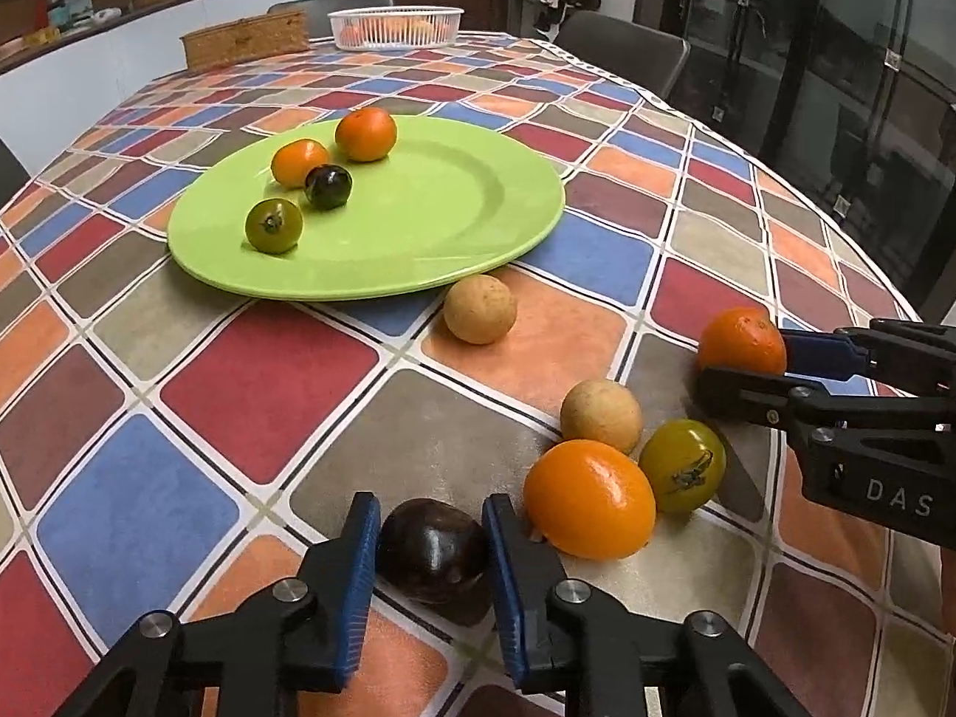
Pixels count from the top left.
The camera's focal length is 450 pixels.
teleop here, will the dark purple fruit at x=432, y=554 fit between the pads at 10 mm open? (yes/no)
no
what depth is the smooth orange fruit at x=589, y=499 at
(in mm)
106 mm
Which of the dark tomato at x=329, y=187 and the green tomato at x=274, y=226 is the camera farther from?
the dark tomato
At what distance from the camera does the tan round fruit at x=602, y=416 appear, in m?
0.127 m
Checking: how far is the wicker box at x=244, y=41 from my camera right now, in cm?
64.0 cm
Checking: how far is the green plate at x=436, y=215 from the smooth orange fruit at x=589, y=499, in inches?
6.9 in
